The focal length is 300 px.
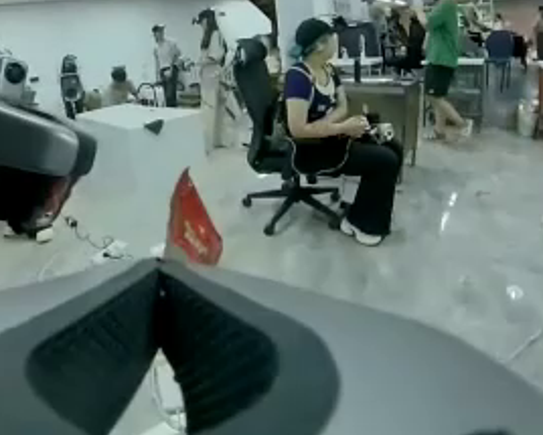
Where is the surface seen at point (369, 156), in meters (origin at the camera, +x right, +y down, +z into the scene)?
(0.515, -0.291, 1.626)

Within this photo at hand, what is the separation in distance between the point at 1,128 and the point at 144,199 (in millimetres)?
2364

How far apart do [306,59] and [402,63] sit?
3.54 m

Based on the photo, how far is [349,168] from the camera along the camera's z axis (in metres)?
1.67

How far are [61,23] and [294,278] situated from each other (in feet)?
15.97

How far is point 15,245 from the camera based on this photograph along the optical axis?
1621 mm

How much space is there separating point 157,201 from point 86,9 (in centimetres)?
384.8

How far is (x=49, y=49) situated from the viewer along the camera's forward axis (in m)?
3.35

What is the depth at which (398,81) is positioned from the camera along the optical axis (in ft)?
6.98

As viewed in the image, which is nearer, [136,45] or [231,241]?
[231,241]

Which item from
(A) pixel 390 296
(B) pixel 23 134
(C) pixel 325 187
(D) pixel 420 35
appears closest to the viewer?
(B) pixel 23 134

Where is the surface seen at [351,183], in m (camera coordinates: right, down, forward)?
(0.541, -0.215, 2.158)

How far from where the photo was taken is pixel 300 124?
5.037 ft

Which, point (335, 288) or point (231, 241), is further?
point (231, 241)

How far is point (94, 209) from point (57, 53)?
11.056ft

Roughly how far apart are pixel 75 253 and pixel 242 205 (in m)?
1.18

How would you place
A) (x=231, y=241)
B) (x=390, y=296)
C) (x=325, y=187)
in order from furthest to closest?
(x=325, y=187) → (x=231, y=241) → (x=390, y=296)

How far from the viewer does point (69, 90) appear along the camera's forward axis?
11.467 feet

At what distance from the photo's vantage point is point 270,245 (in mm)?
1867

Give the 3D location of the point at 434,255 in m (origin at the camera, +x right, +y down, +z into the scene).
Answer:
(0.886, 0.238, 1.755)

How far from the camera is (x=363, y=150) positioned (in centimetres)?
162.2

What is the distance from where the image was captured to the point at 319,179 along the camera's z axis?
2288 millimetres
